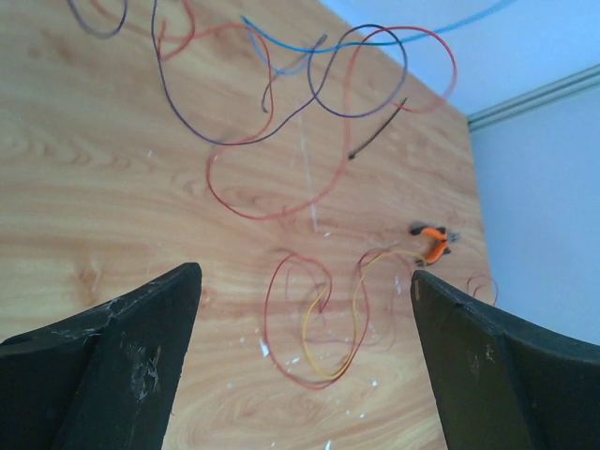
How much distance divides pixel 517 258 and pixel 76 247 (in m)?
0.87

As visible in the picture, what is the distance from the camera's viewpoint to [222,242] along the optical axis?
34.4cm

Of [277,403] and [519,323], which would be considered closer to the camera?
[519,323]

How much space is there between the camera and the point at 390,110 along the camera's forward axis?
0.62 metres

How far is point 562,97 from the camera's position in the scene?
80.6cm

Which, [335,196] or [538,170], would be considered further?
[538,170]

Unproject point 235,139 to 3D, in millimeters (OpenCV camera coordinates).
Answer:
(-72, -92, 379)

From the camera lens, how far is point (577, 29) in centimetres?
65.0

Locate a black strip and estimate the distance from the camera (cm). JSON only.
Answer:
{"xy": [367, 143], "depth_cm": 55.0}

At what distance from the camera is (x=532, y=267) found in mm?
810

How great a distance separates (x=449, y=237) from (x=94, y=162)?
0.56 meters

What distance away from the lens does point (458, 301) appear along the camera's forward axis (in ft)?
0.34

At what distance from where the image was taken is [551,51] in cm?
70.0

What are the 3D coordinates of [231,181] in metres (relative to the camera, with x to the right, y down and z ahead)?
(-0.074, -0.047, 0.365)

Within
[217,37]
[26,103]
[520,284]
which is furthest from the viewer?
[520,284]

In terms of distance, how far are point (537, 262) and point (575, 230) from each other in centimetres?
9.8

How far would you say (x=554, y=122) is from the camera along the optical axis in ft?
2.67

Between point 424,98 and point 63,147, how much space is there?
25.74 inches
